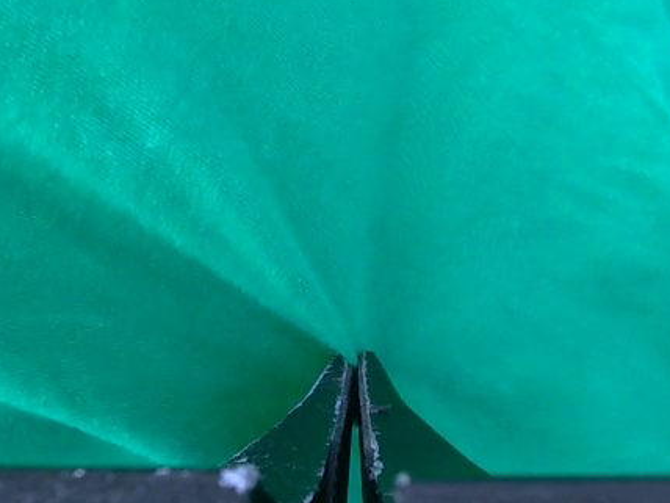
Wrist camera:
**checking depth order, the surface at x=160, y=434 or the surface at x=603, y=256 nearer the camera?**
The surface at x=160, y=434.

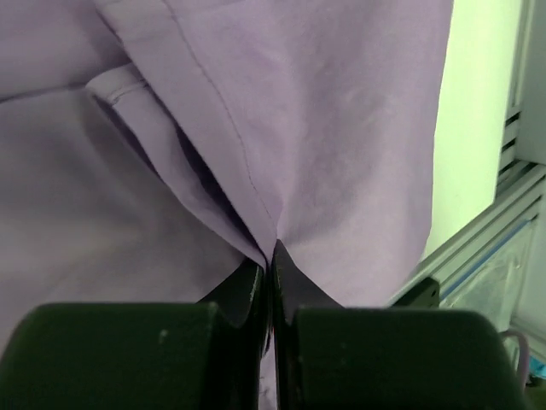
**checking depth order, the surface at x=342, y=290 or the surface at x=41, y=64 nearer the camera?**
The surface at x=41, y=64.

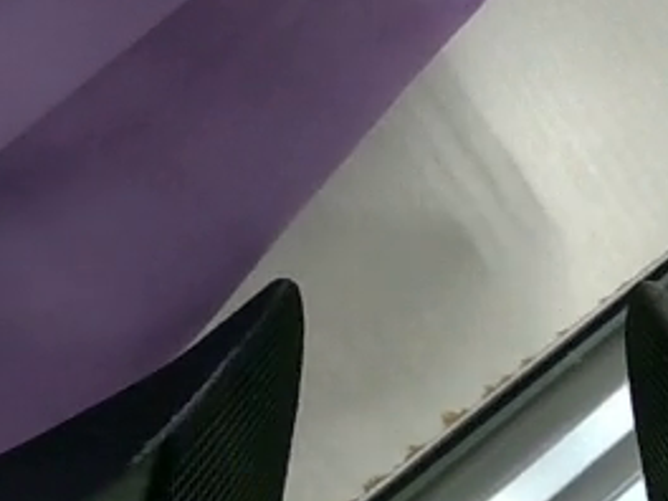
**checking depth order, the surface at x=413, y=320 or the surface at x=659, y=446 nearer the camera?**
The surface at x=659, y=446.

